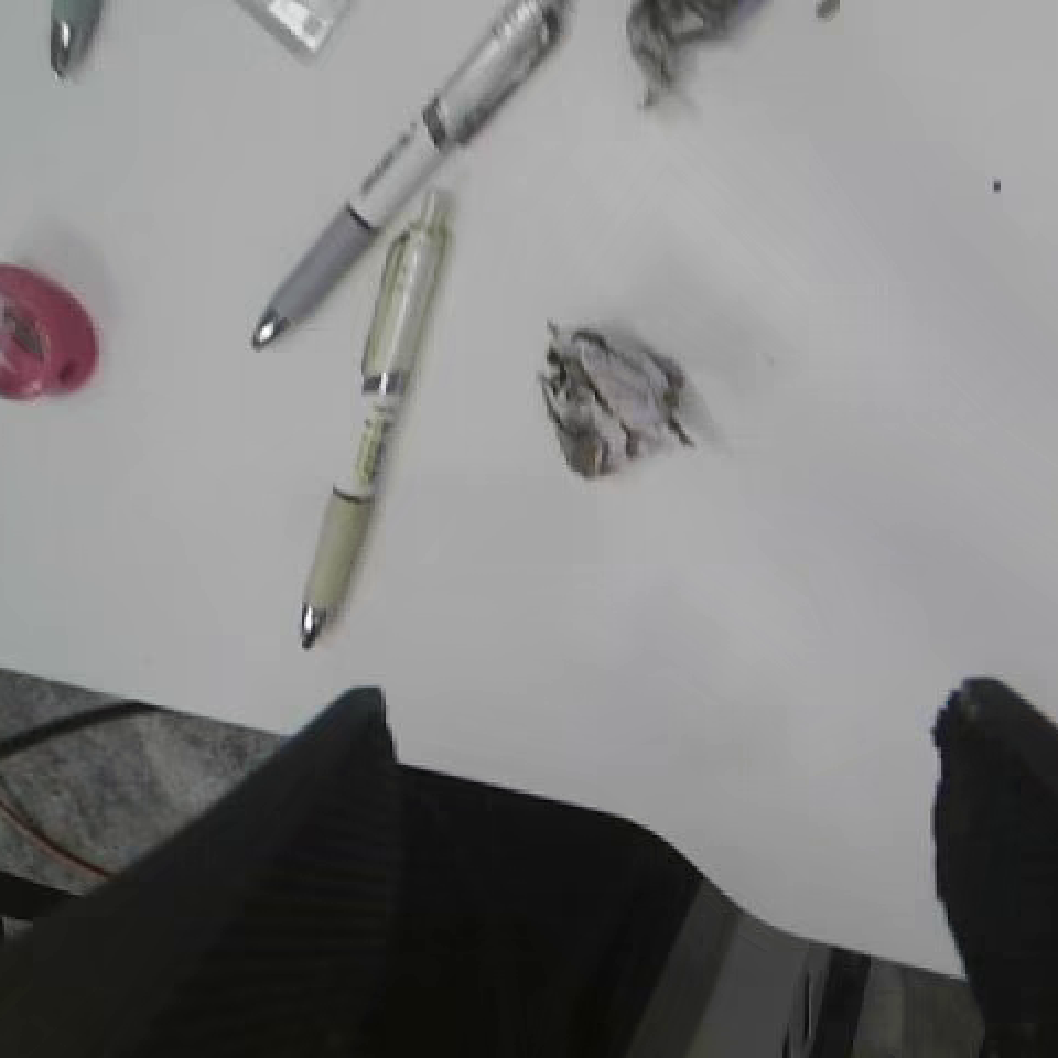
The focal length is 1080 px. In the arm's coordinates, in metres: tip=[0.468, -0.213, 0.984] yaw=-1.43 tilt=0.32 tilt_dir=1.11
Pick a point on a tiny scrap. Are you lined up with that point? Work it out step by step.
Tiny scrap: pixel (611, 391)
Where the gripper would land: (828, 412)
Gap right in the image ≈ -0.055 m
Gap up in the image ≈ 0.008 m
Image right, in the arm's axes = (cos(yaw), sin(yaw)) = (cos(-1.43), sin(-1.43)) = (0.140, -0.990)
Image up, in the arm's axes = (-sin(yaw), cos(yaw)) = (0.990, 0.140)
Move = gap right · image right + gap up · image up = -0.055 · (0.140, -0.990) + 0.008 · (0.990, 0.140) = (0.000, 0.056) m
Goal = tip + move = (0.468, -0.213) + (0.000, 0.056) = (0.468, -0.157) m
Distance to move = √(0.000² + 0.056²) = 0.056 m
Lined up (within 0.02 m)? 0.056 ≥ 0.02, so no
